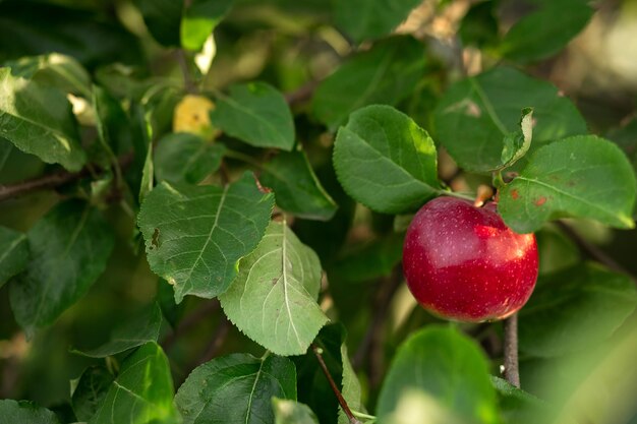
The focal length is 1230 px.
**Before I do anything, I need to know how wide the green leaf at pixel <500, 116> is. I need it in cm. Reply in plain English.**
The span of the green leaf at pixel <500, 116> from edge to edge is 5.4 cm.

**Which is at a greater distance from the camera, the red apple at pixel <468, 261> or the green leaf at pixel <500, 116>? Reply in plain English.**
Out of the red apple at pixel <468, 261> and the green leaf at pixel <500, 116>, the one further from the camera is the green leaf.

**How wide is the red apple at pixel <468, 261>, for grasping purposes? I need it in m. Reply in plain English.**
A grasp on the red apple at pixel <468, 261> requires a jaw opening of about 0.069 m.

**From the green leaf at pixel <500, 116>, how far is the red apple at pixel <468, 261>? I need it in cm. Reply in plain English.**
As the crow flies, the green leaf at pixel <500, 116> to the red apple at pixel <468, 261> is 13.6 cm.

